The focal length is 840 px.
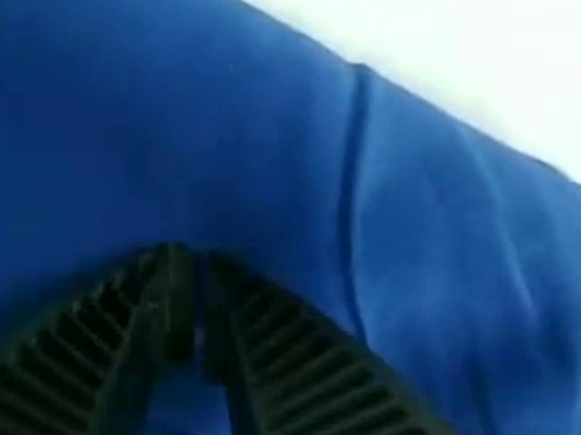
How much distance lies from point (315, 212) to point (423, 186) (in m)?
0.017

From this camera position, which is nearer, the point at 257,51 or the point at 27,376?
the point at 27,376

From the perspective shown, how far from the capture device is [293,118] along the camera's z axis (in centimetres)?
12.7

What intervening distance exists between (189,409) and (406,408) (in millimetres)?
45

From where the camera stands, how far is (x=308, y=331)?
0.109m

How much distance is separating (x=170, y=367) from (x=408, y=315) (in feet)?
0.119

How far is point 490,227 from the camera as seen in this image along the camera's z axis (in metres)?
0.126

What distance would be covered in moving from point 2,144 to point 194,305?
3.8 centimetres

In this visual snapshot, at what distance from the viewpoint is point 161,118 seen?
0.419 feet

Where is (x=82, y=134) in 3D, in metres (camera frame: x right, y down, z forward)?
(-0.032, -0.013, 0.127)

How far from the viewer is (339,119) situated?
12.7 centimetres

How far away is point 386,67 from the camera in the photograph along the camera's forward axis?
0.448 feet

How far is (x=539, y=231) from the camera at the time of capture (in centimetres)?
12.5

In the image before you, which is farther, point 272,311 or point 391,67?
point 391,67

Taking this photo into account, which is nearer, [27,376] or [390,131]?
[27,376]

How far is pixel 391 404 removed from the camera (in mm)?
96

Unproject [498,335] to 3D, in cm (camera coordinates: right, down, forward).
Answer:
(3.0, 1.7, 12.5)

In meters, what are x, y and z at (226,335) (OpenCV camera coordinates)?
(-0.009, 0.016, 0.115)

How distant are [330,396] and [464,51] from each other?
2.67 inches

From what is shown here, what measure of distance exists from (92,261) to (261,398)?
0.043 meters

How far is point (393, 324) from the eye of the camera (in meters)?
0.127
